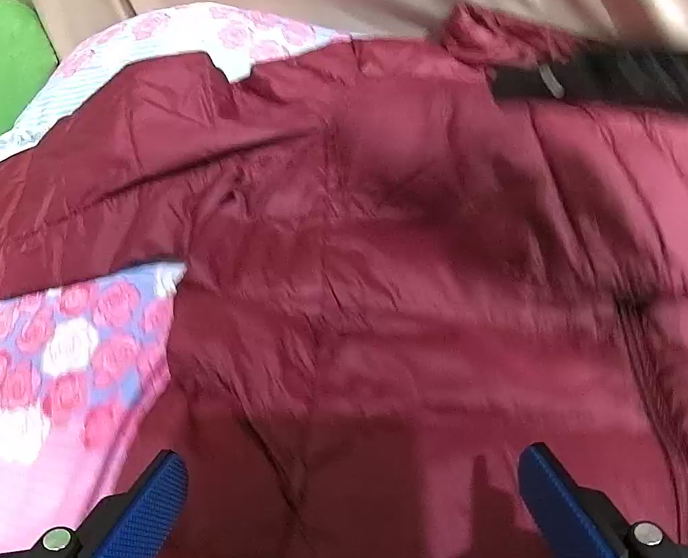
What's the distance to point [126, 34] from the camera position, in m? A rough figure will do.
0.31m.
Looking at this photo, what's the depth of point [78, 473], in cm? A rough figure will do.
14cm.
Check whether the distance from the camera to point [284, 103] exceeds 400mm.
No.
